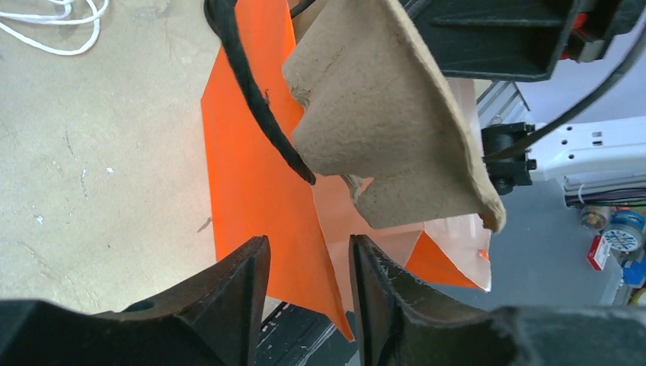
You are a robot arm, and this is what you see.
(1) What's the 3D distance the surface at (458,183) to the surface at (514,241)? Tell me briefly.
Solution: Best guess: 59.3 centimetres.
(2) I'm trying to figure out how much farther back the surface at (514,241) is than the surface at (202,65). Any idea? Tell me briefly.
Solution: The gap is 21.2 centimetres.
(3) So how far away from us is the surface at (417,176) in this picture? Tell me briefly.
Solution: Estimated at 10.5 centimetres.
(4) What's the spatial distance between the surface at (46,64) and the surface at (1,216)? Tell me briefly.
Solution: Around 15.0 centimetres.
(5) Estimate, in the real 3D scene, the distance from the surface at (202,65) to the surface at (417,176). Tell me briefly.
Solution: It's about 36.2 centimetres.
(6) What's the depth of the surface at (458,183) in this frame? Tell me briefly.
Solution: Depth: 10.1 centimetres.
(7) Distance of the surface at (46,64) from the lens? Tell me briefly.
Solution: 31.7 centimetres.
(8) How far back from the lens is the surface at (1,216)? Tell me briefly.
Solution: Around 28.6 centimetres.
